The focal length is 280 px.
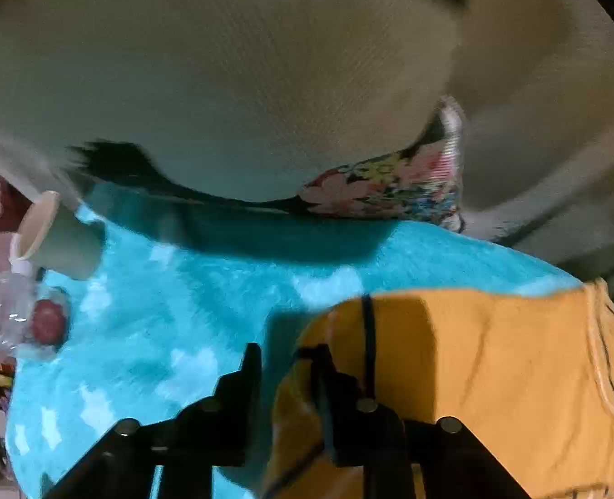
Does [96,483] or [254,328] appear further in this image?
[254,328]

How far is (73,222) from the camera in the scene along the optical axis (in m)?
0.200

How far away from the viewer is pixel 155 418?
0.153 metres

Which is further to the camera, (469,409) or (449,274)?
(449,274)

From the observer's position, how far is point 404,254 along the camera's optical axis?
17.5cm

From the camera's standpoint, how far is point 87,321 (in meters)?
0.207

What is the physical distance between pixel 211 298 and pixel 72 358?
179 mm

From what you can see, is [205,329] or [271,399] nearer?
[271,399]

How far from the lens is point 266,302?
0.180 metres

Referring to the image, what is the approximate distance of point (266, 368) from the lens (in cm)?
16.0

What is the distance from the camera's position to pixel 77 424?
0.513ft

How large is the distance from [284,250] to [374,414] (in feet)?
0.452

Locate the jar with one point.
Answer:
(26,316)

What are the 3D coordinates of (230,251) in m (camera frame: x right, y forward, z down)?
(-0.057, 0.205, 0.001)

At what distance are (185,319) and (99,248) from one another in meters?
0.154

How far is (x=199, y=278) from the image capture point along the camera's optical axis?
20.0cm

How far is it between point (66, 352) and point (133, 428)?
0.245 meters

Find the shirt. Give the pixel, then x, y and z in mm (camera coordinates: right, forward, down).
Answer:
(493, 375), at (106, 118, 66)

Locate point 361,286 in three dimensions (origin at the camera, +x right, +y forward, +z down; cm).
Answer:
(3.4, 17.3, 2.3)
